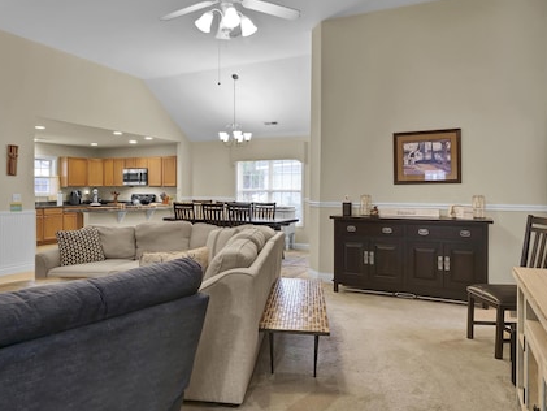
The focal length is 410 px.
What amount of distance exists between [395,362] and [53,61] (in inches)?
243

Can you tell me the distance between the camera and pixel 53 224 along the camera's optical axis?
26.8 ft

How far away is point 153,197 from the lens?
968 centimetres

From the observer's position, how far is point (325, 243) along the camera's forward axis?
17.2 feet

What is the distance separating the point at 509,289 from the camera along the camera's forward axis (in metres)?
3.12

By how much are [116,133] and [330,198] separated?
4585 mm

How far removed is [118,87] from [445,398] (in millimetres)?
7061

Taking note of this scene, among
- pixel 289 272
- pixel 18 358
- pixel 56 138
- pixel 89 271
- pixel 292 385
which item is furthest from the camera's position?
pixel 56 138

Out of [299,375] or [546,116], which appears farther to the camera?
[546,116]

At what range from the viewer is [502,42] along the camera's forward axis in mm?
4475

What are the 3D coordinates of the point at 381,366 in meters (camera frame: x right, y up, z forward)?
(0.72, -1.08, 2.82)

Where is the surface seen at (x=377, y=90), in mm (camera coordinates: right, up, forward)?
(1252, 1404, 4963)

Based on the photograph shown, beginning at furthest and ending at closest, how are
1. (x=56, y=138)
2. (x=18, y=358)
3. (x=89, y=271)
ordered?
(x=56, y=138) > (x=89, y=271) > (x=18, y=358)

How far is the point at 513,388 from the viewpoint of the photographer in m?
2.55

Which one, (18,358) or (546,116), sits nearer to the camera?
(18,358)

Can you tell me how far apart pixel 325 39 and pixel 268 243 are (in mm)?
3138

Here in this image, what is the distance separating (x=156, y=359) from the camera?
4.86 feet

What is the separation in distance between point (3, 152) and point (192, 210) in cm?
289

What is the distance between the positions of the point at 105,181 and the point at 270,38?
240 inches

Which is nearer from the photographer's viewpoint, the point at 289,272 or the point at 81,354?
the point at 81,354

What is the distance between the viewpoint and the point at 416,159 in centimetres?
483

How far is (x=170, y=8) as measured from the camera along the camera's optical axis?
474cm

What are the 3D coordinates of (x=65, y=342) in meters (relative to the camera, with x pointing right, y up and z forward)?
(-0.60, -0.40, 1.17)
